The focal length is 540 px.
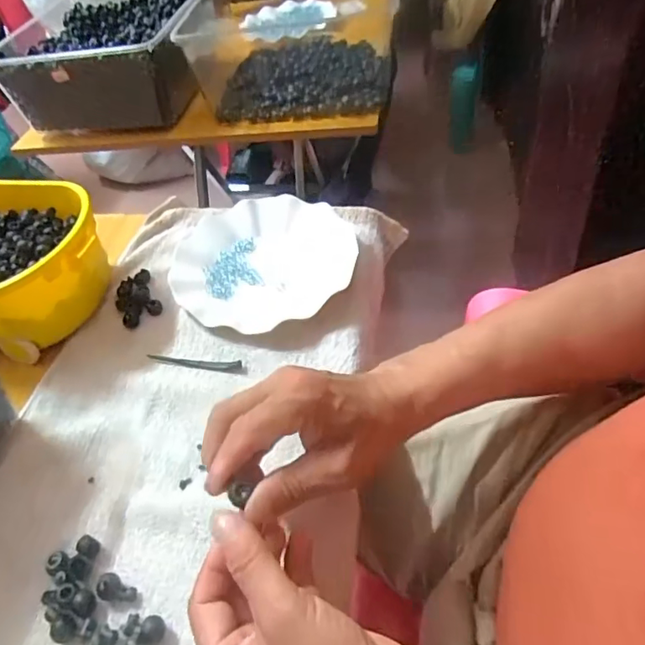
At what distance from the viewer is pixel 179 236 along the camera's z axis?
1.981 ft

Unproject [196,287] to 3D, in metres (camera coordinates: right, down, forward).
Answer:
(-0.125, -0.035, 0.525)

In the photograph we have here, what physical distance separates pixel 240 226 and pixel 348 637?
414 mm

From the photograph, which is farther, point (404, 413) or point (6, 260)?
point (6, 260)

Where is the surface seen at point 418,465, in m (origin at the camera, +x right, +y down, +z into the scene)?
(0.074, 0.112, 0.460)

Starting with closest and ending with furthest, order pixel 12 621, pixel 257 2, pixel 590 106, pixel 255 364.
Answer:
pixel 12 621 → pixel 255 364 → pixel 590 106 → pixel 257 2

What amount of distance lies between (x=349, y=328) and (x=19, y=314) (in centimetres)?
29.1

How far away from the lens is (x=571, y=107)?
0.751 m

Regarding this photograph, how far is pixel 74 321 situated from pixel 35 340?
0.040 metres

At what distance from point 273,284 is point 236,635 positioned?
308 mm

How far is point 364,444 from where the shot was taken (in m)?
0.336

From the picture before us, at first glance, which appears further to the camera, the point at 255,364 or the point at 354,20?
the point at 354,20

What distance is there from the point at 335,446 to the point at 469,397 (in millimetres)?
108

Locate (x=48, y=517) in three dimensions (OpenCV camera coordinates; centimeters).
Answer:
(-20.3, 14.2, 39.8)

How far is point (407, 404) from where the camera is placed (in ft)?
1.201

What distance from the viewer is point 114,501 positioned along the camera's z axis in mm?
405

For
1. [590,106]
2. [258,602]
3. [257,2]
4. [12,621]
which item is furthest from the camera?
[257,2]

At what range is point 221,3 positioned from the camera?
106.8 centimetres

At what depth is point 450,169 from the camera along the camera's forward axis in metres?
1.375

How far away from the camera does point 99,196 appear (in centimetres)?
166.7

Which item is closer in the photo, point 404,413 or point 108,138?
point 404,413

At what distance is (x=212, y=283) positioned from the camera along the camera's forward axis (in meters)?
0.533

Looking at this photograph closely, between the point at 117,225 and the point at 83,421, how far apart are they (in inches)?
11.64
